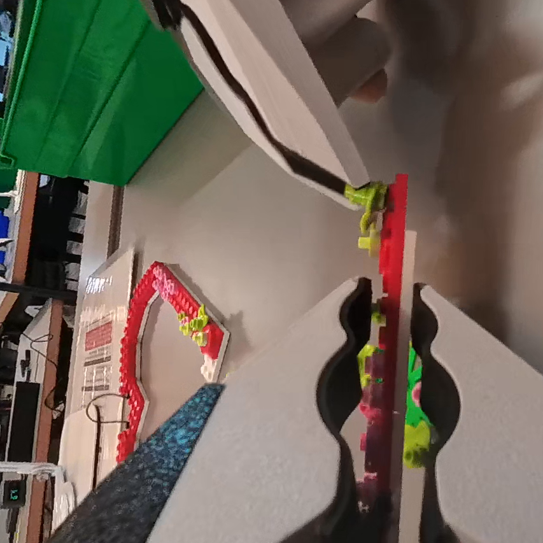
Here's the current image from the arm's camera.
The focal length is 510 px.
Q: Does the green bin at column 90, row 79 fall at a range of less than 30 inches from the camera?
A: yes
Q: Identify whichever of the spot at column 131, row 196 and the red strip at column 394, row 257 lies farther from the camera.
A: the spot at column 131, row 196
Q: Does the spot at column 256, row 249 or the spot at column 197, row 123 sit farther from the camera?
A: the spot at column 197, row 123
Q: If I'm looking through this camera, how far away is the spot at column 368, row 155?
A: 8.3 inches
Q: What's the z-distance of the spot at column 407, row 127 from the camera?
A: 7.6 inches
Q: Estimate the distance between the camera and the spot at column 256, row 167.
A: 12.0 inches
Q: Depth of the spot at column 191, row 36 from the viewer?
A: 7.8 inches
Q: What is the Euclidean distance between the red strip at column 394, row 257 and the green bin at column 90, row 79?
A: 12.9 inches
